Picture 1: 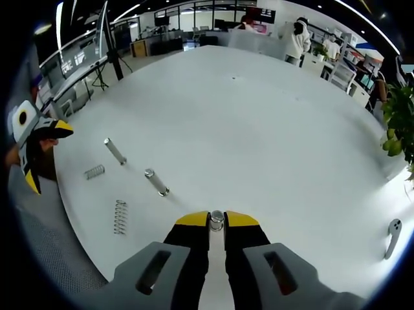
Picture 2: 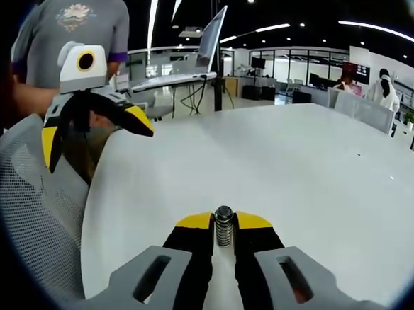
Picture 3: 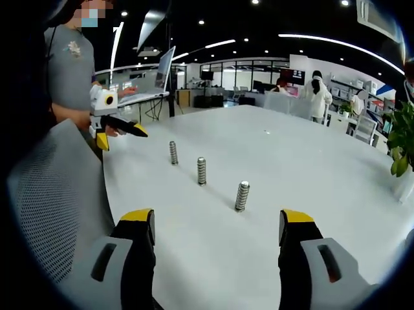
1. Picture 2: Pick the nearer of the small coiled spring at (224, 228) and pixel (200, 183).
the small coiled spring at (224, 228)
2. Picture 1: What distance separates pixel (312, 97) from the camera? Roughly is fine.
38cm
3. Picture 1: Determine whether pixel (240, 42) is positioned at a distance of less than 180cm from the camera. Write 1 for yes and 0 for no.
1
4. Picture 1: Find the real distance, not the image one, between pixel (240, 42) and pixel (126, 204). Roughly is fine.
111cm
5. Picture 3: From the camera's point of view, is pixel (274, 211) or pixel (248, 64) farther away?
pixel (248, 64)
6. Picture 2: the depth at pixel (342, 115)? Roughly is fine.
63cm
